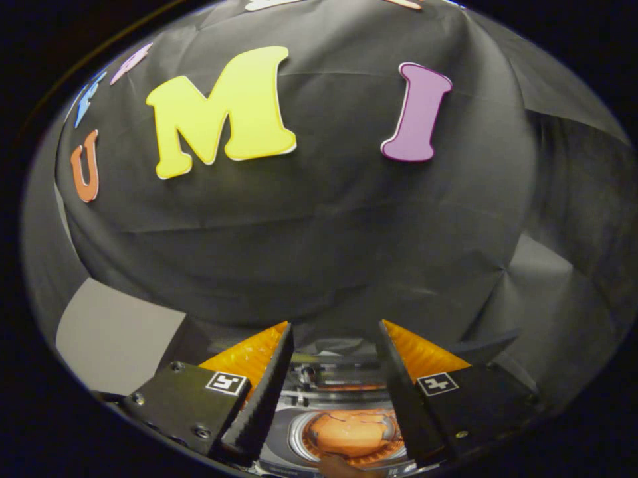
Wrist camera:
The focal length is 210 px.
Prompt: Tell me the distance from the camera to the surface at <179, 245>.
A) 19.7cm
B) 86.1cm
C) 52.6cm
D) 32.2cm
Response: C

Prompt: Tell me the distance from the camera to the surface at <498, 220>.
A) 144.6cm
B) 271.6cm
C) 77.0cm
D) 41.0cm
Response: D

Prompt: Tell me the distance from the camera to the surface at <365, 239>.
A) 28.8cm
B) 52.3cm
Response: B

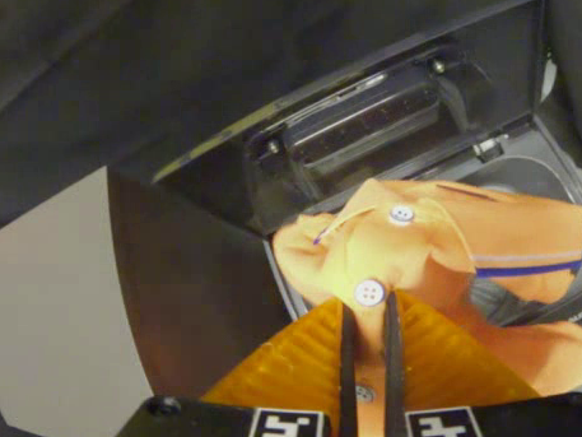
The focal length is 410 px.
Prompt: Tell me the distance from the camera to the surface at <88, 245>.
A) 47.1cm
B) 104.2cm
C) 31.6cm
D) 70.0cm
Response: C

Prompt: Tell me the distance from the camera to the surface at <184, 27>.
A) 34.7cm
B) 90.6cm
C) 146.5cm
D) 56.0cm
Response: D

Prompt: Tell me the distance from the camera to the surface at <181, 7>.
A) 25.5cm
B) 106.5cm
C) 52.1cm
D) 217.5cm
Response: C

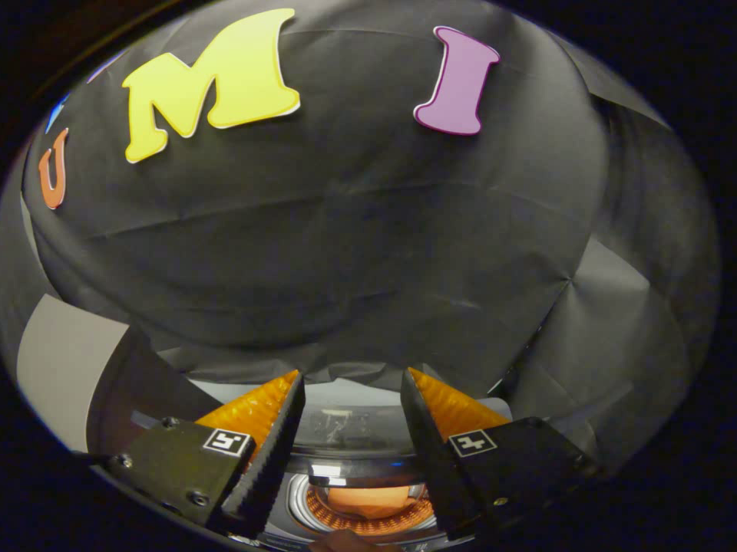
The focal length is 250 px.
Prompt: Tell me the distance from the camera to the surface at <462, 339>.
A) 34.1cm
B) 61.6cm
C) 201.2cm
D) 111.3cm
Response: B

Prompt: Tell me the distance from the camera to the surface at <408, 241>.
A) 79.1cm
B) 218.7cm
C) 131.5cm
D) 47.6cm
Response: D

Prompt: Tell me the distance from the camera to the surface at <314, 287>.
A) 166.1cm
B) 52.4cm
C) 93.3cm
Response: B

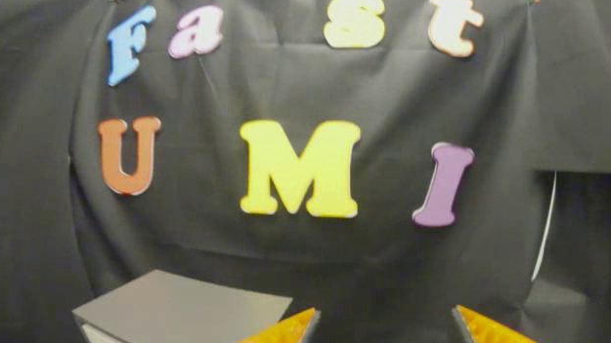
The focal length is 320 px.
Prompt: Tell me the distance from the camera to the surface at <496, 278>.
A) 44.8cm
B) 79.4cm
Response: B

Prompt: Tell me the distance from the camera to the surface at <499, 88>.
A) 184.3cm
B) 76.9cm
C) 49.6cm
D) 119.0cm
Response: B

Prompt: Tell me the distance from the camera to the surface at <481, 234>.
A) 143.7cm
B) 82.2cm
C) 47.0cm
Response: B

